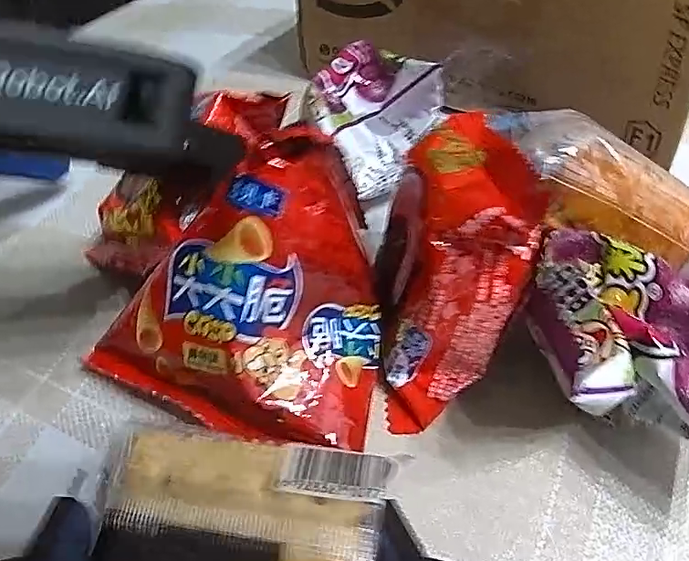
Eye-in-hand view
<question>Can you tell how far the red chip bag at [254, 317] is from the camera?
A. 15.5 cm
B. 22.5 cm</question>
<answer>A.</answer>
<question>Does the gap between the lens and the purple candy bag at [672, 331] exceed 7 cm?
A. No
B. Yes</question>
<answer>B.</answer>
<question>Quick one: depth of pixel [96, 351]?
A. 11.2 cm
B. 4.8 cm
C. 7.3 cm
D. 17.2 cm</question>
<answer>D.</answer>
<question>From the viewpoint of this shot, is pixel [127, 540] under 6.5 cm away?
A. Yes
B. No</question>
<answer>B.</answer>
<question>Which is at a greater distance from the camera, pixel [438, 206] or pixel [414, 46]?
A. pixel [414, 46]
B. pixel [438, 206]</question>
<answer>A.</answer>
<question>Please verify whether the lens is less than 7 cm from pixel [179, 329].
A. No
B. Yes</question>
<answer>A.</answer>
